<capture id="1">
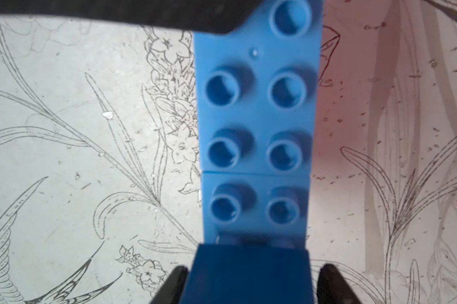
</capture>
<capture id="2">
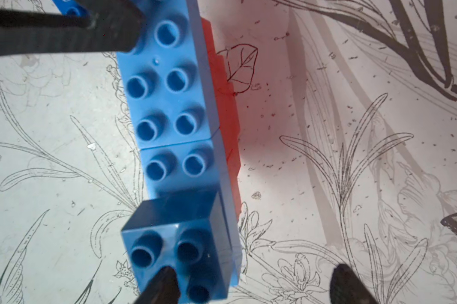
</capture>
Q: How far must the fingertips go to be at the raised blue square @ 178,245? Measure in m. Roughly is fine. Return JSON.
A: {"answer_m": 0.03}
